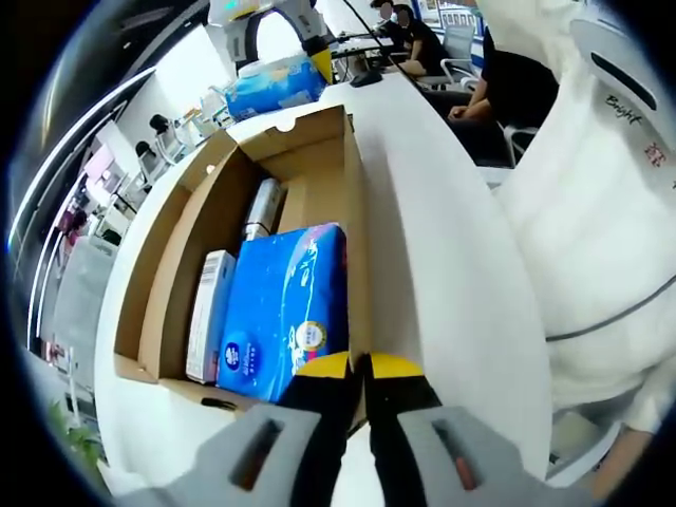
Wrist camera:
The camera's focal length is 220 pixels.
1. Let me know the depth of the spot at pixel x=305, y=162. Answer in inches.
11.1 inches
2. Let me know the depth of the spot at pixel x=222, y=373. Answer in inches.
5.0 inches
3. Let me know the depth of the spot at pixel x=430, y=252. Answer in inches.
7.8 inches
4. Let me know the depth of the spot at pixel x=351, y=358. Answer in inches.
3.5 inches
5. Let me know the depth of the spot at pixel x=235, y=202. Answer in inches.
9.2 inches
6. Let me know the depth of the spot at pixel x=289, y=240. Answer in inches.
6.7 inches
